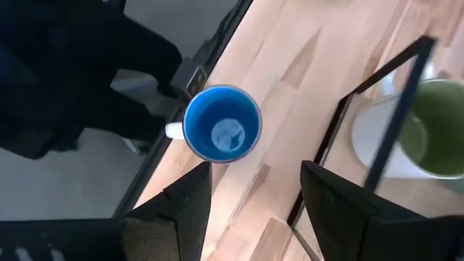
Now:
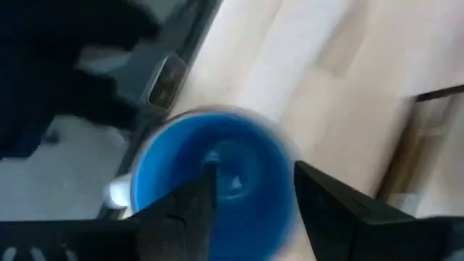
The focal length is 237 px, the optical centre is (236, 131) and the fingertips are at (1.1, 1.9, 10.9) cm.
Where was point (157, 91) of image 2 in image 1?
[191, 85]
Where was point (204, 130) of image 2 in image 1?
[219, 103]
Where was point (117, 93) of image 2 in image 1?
[170, 83]
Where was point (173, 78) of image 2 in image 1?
[199, 81]
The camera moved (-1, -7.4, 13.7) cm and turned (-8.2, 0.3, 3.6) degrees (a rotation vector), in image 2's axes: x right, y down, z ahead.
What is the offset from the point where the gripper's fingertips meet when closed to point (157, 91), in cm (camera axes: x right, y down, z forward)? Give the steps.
Match in image 1: (191, 85)
Lens distortion: small
Corrected for the turn = (191, 85) rotated by (8.2, -0.3, -3.6) degrees = (184, 52)
Shift in y = 52 - 91 = -39 px
Pixels from centre = 52 - 131 = -79 px
Depth = (focal length * move down - pixels from centre * move ahead) / shift = (237 * (-7.4) - (-79) * 13.7) / (-39) = (-1753.8 - (-1082.3)) / (-39) = -671.5 / (-39) = 17.2 cm
Right of the camera = (x - centre x) * depth / focal length = (157 - 236) * 17.2 / 237 = -5.7 cm
Down from the camera = (y - centre y) * depth / focal length = (91 - 131) * 17.2 / 237 = -2.9 cm
From the fingertips = (right, down, depth) - fingertips = (-5.7, -2.9, 17.2) - (1.1, 1.9, 10.9) = (-6.8, -4.8, 6.3) cm
Between the fingers? no
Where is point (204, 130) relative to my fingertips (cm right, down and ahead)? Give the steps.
Match in image 1: (219, 103)
Lens distortion: small
Corrected for the turn = (219, 103) rotated by (8.2, -0.3, -3.6) degrees = (214, 69)
Shift in y = 69 - 130 = -61 px
Pixels from centre = 69 - 131 = -62 px
Depth = (focal length * move down - pixels from centre * move ahead) / shift = (237 * (-7.4) - (-62) * 13.7) / (-61) = (-1753.8 - (-849.4)) / (-61) = -904.4 / (-61) = 14.8 cm
Right of the camera = (x - centre x) * depth / focal length = (204 - 236) * 14.8 / 237 = -2.0 cm
Down from the camera = (y - centre y) * depth / focal length = (130 - 131) * 14.8 / 237 = -0.1 cm
From the fingertips = (right, down, depth) - fingertips = (-2.0, -0.1, 14.8) - (1.1, 1.9, 10.9) = (-3.1, -2.0, 3.9) cm
Between the fingers? no
